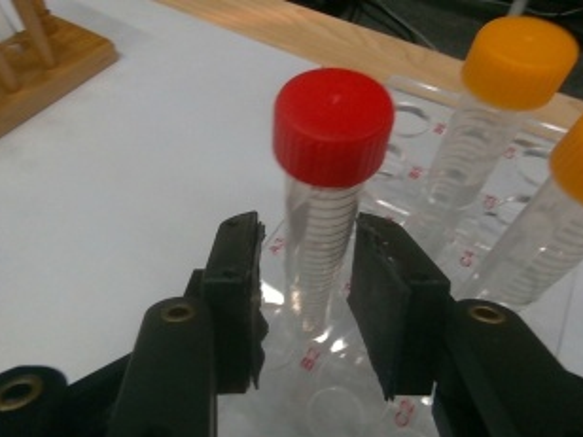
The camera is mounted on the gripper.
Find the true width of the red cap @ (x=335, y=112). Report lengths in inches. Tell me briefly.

To fit around the red cap @ (x=335, y=112), the fingers should spread 0.7 inches.

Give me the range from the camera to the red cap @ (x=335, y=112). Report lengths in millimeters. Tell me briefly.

Measured from the camera, the red cap @ (x=335, y=112) is 67 millimeters away.

